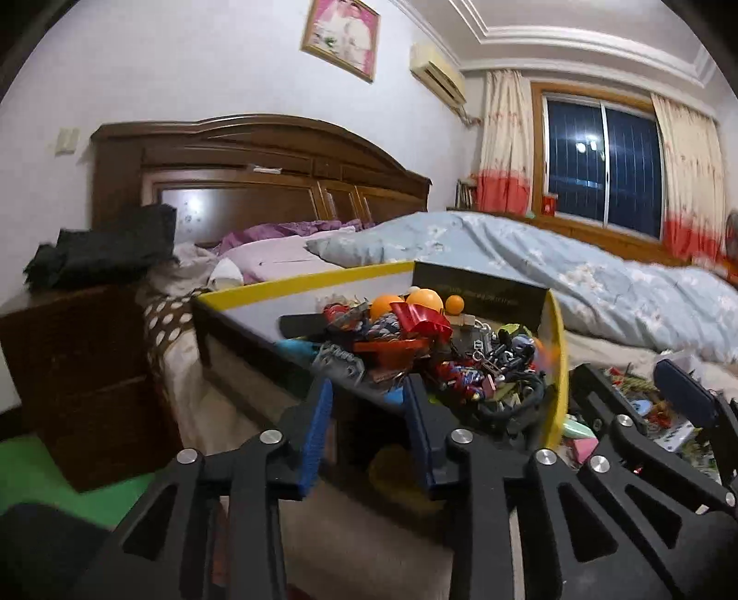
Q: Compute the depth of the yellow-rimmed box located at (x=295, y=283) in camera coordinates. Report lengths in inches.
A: I'd say 14.6 inches.
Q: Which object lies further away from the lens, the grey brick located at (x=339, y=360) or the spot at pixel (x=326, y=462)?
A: The grey brick located at (x=339, y=360), it's more distant.
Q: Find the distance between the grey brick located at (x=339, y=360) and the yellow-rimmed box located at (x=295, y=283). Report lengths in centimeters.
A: Somewhere around 18.7 centimeters.
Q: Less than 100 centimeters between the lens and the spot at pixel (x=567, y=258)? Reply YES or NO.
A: YES
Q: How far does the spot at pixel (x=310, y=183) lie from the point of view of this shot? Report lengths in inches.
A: 45.1 inches or so.
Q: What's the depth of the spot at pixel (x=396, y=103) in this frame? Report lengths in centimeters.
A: Depth: 157.2 centimeters.
